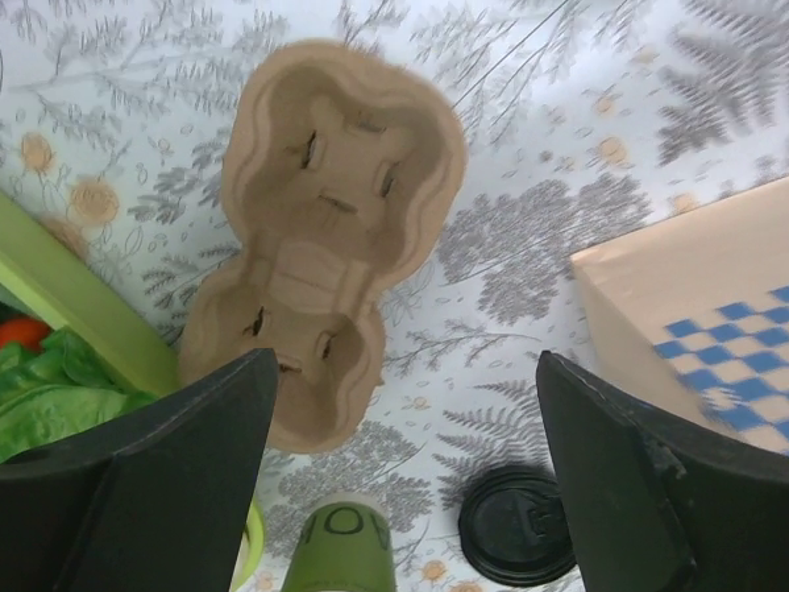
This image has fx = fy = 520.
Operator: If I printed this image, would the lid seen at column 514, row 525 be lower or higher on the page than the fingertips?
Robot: lower
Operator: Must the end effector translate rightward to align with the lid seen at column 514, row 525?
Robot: yes
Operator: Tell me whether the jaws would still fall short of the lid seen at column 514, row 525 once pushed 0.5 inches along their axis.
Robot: yes
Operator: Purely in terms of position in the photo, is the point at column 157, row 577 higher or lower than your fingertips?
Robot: lower
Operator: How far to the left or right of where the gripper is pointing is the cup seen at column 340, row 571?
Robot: left: 1.6 inches
